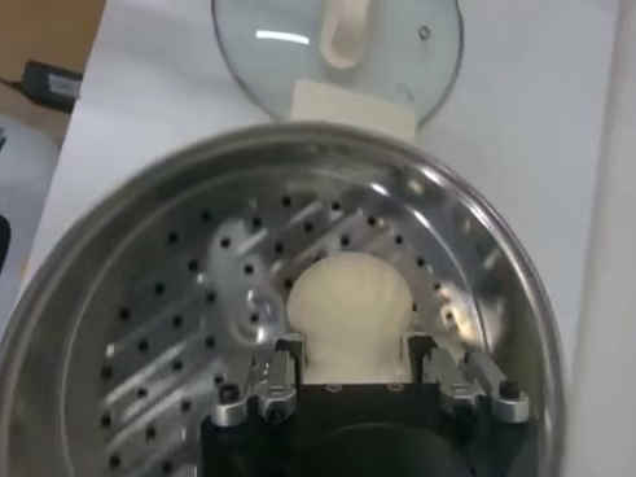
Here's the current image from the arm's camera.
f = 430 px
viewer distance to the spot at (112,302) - 0.258 m.
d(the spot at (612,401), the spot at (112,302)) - 0.507 m.
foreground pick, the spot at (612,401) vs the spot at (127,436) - The spot at (127,436).
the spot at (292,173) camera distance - 0.278 m.
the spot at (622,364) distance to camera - 0.449 m.
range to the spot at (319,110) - 0.435 m.
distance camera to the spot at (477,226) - 0.259 m.
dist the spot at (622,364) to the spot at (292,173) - 0.431 m.
